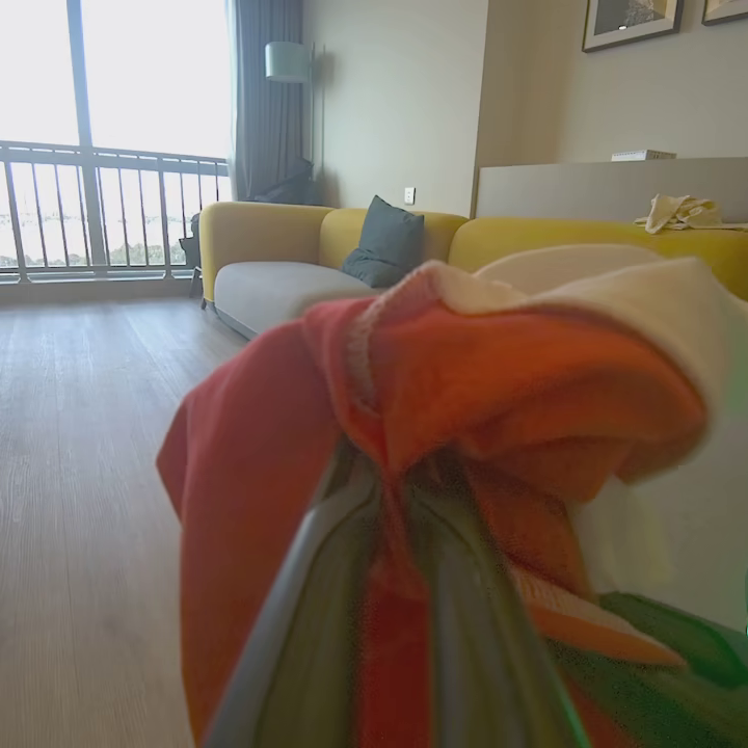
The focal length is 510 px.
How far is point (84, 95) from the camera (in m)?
2.93
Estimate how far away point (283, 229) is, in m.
2.79
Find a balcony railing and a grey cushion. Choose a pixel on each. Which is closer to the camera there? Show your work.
Balcony railing: pixel (41, 209), depth ~ 295.3 cm
Grey cushion: pixel (386, 256), depth ~ 215.2 cm
Depths: 215.2 < 295.3
Closer to the camera: grey cushion
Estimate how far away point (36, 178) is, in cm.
290.2
